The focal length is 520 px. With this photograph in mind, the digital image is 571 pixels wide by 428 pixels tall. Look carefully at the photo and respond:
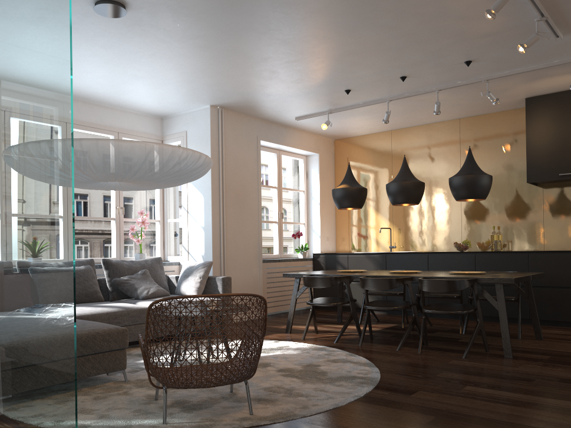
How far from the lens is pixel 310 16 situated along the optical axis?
13.9ft

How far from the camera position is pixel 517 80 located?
5.92 m

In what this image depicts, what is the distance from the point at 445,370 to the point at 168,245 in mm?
16029

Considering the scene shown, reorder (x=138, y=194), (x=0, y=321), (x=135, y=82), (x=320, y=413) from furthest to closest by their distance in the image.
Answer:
(x=138, y=194), (x=135, y=82), (x=320, y=413), (x=0, y=321)

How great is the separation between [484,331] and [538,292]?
6.46ft

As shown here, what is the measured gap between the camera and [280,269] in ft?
24.8

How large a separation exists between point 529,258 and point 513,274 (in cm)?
151

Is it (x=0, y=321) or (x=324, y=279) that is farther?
(x=324, y=279)

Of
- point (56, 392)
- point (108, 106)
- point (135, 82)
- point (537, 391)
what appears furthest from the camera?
point (108, 106)

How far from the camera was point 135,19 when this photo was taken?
4.23 metres

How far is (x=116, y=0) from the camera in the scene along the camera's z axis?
12.8ft

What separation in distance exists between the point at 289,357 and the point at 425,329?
4.51 ft

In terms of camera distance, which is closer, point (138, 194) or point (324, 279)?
point (324, 279)

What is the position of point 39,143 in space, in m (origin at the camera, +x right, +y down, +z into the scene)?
(-1.05, -0.30, 2.24)

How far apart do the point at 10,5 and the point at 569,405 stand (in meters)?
3.64

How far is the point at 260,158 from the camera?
7.34 metres

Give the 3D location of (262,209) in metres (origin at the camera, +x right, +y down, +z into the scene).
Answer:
(-2.32, -0.40, 52.73)

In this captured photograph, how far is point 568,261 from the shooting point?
19.6 feet

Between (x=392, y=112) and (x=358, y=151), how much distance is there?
1.49 m

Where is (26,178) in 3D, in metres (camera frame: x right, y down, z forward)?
(-1.15, -0.16, 2.31)

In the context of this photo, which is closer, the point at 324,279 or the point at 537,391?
the point at 537,391

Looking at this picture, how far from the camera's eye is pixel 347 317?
23.5ft

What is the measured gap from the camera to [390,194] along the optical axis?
5577mm
